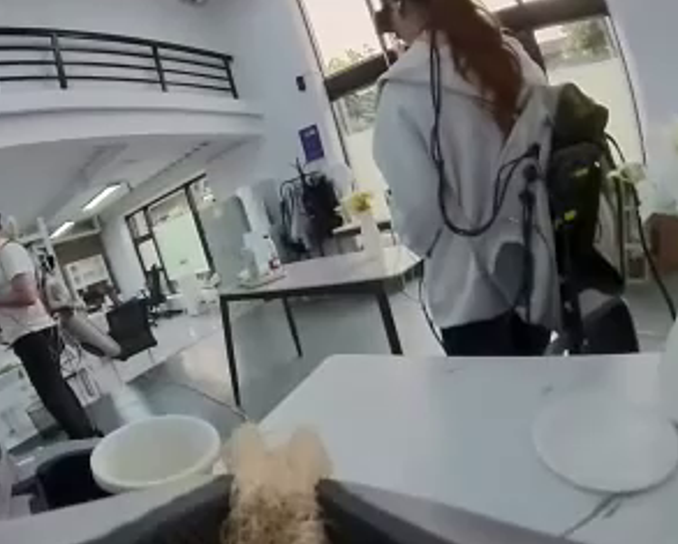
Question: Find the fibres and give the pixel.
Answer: <281, 538>

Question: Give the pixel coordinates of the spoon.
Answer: I'd need a view that shows the spoon, and this one doesn't.

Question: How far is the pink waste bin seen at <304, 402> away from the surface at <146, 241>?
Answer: I don't see a pink waste bin.

